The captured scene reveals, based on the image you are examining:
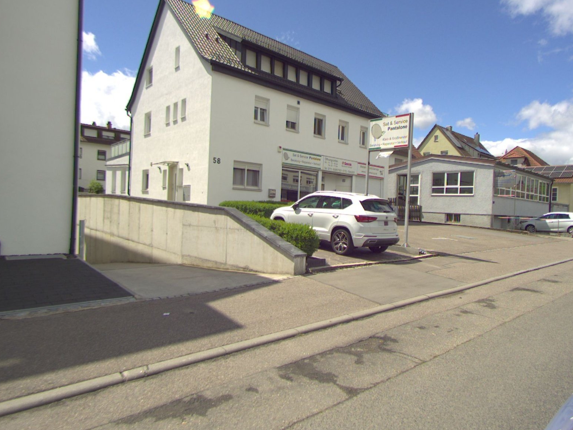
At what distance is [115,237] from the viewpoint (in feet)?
55.5

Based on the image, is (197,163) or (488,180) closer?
(197,163)

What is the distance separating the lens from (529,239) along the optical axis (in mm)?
17205

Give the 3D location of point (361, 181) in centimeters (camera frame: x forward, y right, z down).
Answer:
(2425, 494, -214)

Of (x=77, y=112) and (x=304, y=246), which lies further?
(x=77, y=112)

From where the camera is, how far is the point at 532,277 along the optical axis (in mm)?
8435

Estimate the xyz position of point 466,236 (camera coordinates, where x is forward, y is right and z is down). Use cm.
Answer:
(1590, 784, 92)

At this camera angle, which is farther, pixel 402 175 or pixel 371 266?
pixel 402 175

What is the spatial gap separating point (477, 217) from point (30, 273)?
87.2 feet

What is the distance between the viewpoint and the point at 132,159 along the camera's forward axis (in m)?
25.1

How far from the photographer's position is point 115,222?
1698 centimetres

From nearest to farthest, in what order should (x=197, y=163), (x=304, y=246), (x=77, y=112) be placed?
(x=304, y=246) → (x=77, y=112) → (x=197, y=163)

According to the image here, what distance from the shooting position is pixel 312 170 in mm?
21351

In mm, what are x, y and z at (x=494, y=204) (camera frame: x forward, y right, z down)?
(25165, 14397, -700)

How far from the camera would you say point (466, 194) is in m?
26.7

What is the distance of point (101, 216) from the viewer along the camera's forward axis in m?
18.9

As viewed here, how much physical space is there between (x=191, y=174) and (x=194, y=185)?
600 millimetres

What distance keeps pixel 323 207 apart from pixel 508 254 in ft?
21.6

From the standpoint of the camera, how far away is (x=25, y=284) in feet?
19.5

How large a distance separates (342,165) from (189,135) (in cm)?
942

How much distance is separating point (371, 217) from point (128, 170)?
20747 mm

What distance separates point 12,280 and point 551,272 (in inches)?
456

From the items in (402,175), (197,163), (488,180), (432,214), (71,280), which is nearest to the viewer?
(71,280)
